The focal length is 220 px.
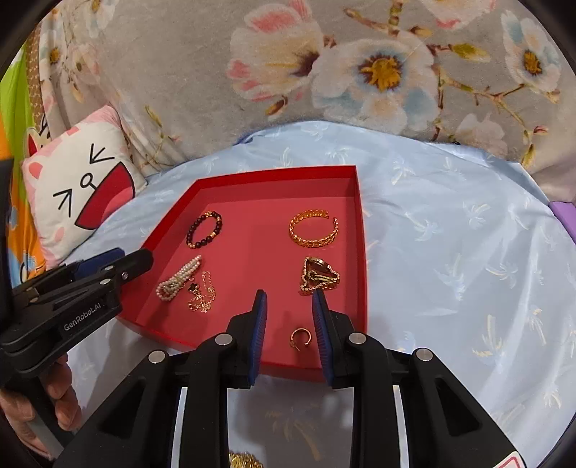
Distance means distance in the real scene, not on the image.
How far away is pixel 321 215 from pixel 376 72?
0.248m

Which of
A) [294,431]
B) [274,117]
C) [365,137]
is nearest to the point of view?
[294,431]

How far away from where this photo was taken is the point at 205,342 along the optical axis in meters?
0.075

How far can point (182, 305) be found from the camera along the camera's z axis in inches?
8.44

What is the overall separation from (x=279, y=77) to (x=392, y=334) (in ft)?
1.287

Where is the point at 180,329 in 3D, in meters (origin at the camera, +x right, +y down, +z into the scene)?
(-0.110, 0.088, 0.194)

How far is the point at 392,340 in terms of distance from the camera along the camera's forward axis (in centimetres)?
15.5

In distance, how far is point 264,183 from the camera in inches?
12.15

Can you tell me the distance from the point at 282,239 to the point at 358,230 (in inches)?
3.50

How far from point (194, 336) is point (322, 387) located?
0.126 metres

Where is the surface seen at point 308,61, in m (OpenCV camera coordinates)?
(0.029, -0.286, 0.265)

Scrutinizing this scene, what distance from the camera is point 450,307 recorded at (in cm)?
16.0

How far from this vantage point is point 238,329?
87 millimetres

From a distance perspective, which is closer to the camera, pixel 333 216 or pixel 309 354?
pixel 309 354

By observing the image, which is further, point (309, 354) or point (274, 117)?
point (274, 117)

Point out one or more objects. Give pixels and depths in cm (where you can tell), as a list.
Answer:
- black clover (193, 288): 22.7 cm
- small gold ring (301, 337)
- cat-face pillow (79, 202)
- pearl clip (177, 278): 22.8 cm
- gold cuff bangle (314, 228)
- dark bead bracelet (204, 230)

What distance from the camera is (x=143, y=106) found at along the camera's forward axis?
362mm

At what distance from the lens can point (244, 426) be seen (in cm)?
12.2
